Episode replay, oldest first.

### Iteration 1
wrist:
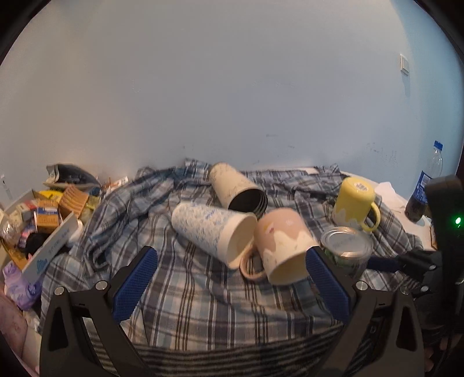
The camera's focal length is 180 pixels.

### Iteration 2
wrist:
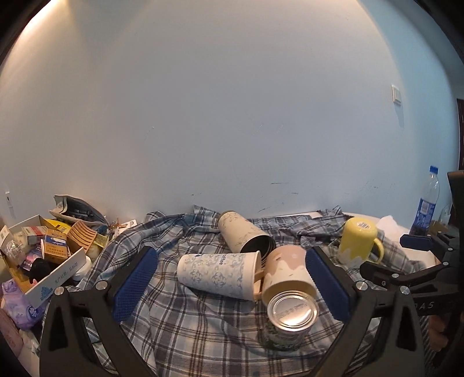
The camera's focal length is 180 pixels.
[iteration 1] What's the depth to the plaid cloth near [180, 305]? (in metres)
About 0.211 metres
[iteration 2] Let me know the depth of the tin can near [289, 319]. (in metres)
About 0.160 metres
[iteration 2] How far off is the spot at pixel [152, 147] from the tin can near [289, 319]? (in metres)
About 0.500 metres
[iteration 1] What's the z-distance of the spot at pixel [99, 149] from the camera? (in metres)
About 0.430 metres
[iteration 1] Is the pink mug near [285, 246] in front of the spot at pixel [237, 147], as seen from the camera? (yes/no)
Yes
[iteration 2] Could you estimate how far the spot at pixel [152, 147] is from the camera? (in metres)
About 0.457 metres
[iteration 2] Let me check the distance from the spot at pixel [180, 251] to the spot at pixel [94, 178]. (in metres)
About 0.384 metres
